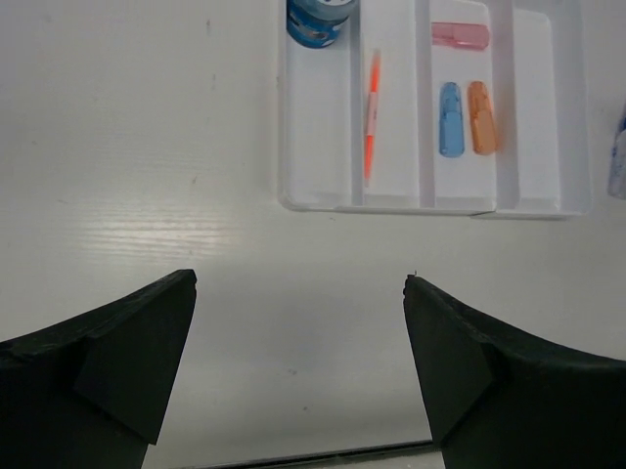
Does pixel (563,294) or pixel (249,136) sit farther from the camera? Tell me briefly. -> The more distant is pixel (563,294).
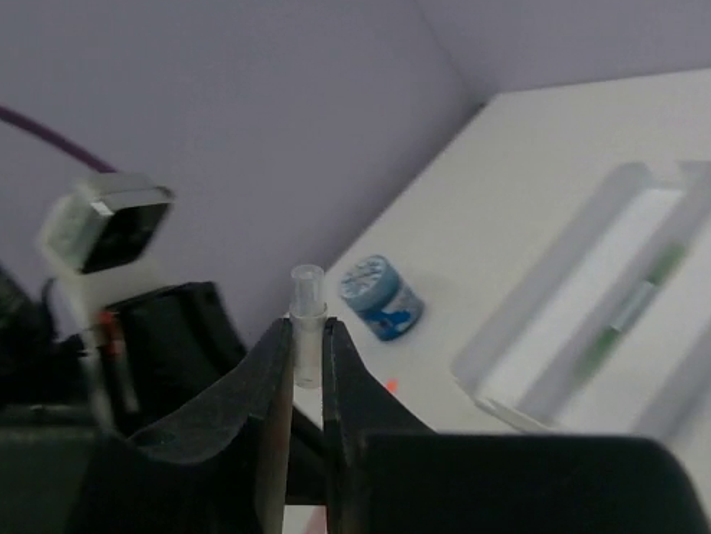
Does pixel (632,336) or pixel (431,154) sit farther from the camera? Tell me briefly. -> The more distant is pixel (431,154).
